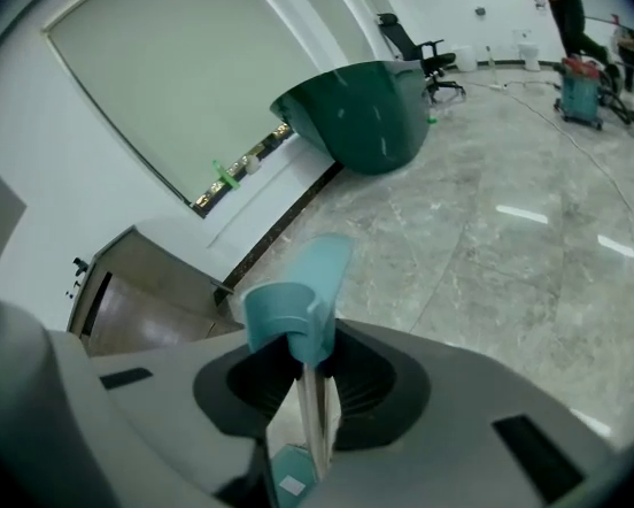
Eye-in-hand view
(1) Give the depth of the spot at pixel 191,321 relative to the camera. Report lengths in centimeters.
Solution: Roughly 62.8 centimeters
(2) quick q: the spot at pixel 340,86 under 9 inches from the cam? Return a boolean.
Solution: False
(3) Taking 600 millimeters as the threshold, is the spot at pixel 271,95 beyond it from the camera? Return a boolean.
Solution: True
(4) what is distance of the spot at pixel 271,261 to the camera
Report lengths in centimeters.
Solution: Roughly 112.5 centimeters
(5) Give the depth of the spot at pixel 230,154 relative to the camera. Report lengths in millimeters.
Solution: Roughly 983 millimeters
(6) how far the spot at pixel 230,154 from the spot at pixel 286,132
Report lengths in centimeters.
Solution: Roughly 49.6 centimeters
